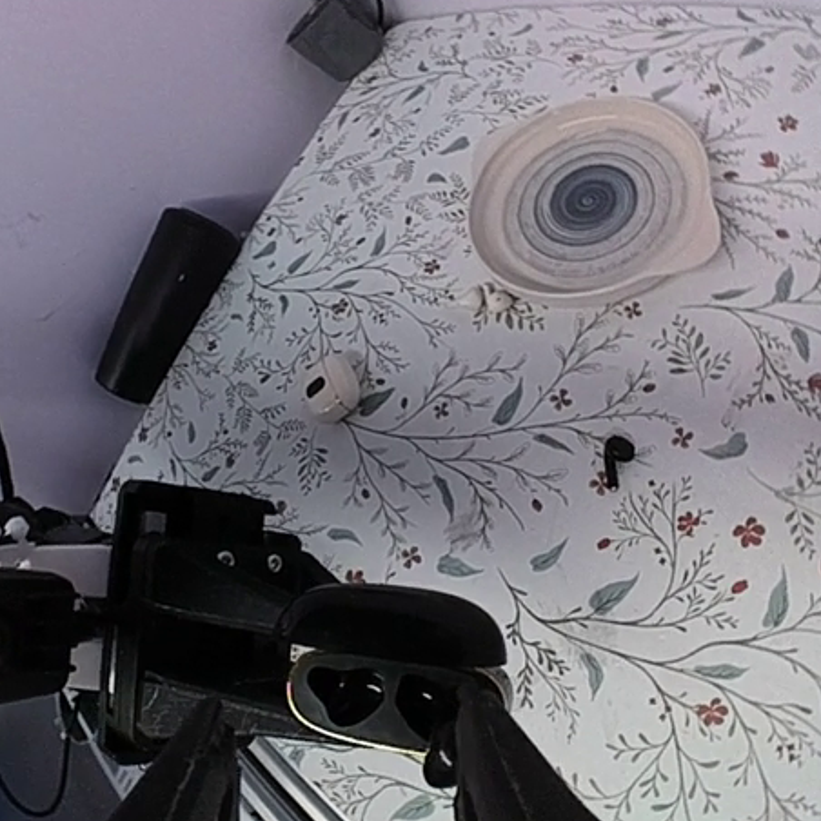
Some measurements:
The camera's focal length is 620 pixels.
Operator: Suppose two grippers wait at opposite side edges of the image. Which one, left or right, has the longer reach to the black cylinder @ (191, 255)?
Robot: right
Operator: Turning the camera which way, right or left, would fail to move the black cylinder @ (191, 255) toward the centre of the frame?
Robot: right
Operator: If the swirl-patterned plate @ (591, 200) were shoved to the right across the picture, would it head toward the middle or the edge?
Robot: the edge
